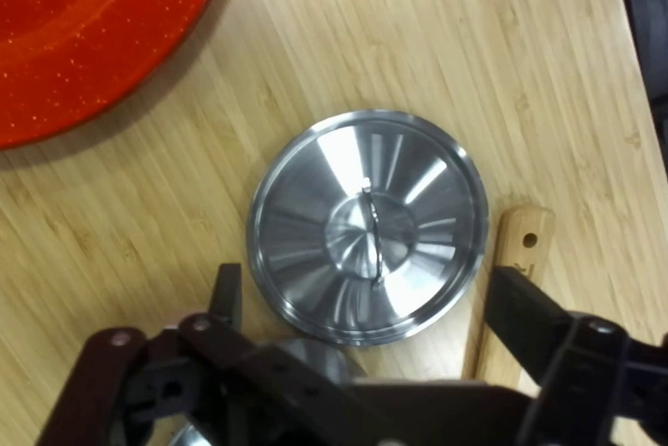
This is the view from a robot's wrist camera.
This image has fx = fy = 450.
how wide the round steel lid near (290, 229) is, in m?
My estimate is 0.122 meters.
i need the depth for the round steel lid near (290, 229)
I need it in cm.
The depth is 22.7 centimeters.
